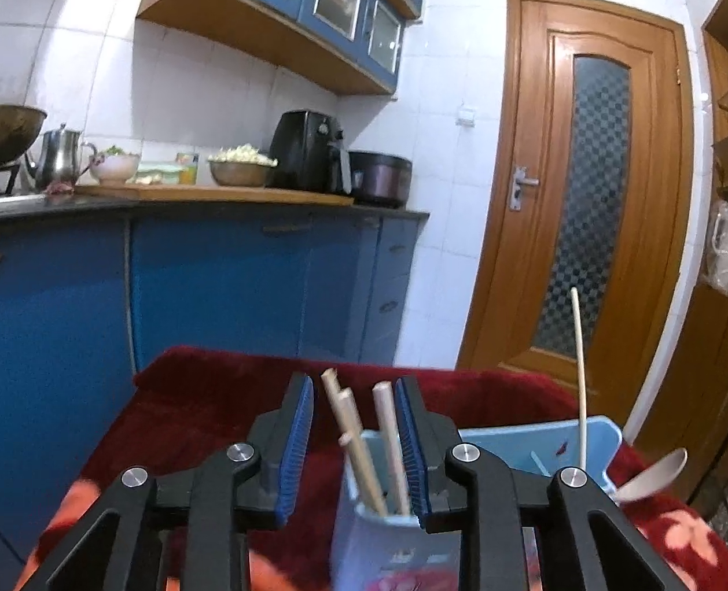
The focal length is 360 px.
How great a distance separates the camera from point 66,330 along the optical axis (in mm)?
374

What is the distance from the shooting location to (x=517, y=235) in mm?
1340

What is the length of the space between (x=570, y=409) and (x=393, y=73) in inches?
58.90

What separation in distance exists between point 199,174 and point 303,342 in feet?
2.12

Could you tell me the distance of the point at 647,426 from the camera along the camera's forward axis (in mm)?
1039

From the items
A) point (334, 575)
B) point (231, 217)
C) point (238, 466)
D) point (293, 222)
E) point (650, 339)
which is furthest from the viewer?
point (650, 339)

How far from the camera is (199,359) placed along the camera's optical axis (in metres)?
0.42

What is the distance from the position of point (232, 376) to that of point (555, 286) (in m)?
1.31

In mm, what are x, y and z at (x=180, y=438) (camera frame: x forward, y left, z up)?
(276, 165, -131)

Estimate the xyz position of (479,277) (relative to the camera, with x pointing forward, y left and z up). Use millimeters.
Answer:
(1443, -483, 73)

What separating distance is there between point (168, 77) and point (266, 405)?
1024 millimetres

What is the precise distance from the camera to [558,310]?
1318 millimetres

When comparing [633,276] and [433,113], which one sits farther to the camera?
[433,113]

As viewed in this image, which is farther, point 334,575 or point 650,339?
point 650,339

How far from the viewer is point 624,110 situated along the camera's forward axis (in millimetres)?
1016

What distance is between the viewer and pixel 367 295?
4.044ft

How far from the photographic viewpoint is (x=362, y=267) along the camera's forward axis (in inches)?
45.13

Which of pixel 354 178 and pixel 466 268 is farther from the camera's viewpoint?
pixel 466 268

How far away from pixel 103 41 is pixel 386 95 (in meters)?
1.23

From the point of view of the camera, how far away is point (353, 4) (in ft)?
3.25

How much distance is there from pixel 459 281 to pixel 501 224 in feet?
1.00

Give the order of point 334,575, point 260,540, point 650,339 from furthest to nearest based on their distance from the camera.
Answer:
point 650,339 → point 260,540 → point 334,575

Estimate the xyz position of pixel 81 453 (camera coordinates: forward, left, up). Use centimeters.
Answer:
(40.6, 46.2, -26.2)
